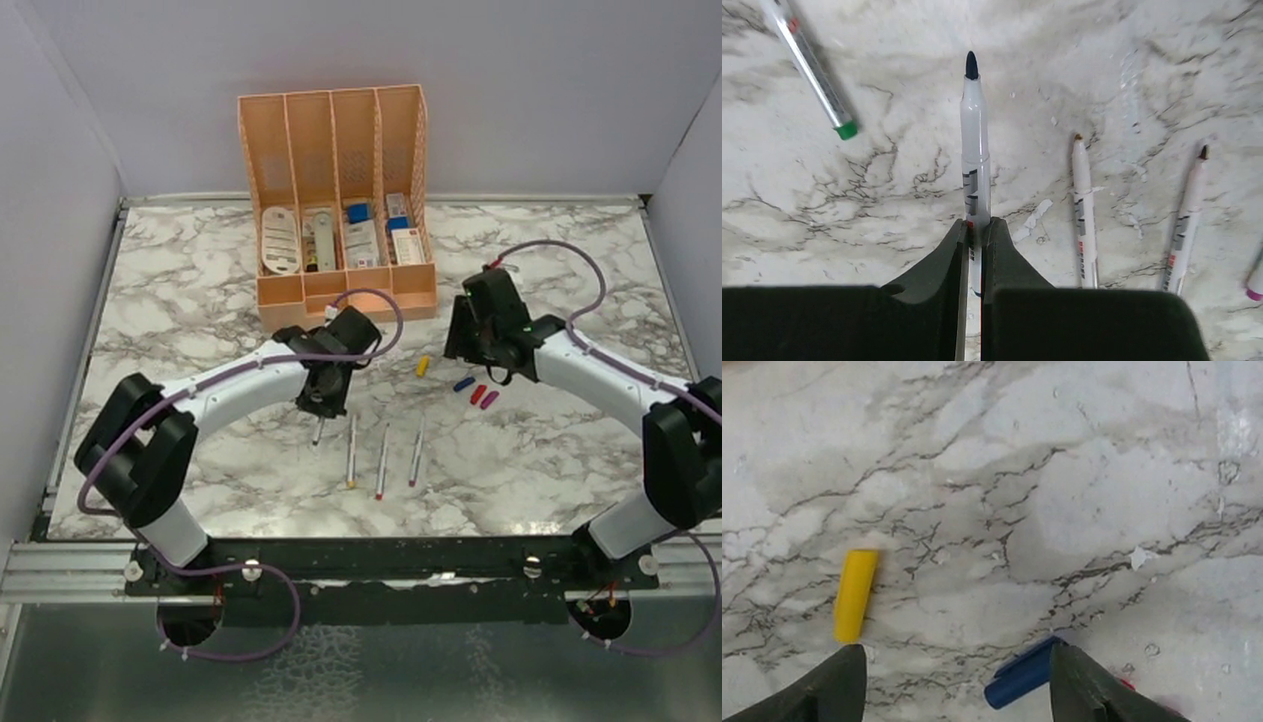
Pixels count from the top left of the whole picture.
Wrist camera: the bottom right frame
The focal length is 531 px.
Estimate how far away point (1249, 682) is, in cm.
20.3
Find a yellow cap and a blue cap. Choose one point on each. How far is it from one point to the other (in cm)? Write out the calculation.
Yellow cap: at (855, 593), depth ≈ 21.9 cm
Blue cap: at (1020, 674), depth ≈ 21.2 cm
Offset in the image plane ≈ 7.5 cm
Depth offset = 21.9 − 21.2 = 0.7 cm
Total distance = √(offset in the image plane² + depth offset²) = √(7.5² + 0.7²) = 7.5 cm
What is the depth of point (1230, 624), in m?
0.20
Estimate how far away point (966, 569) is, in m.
0.22
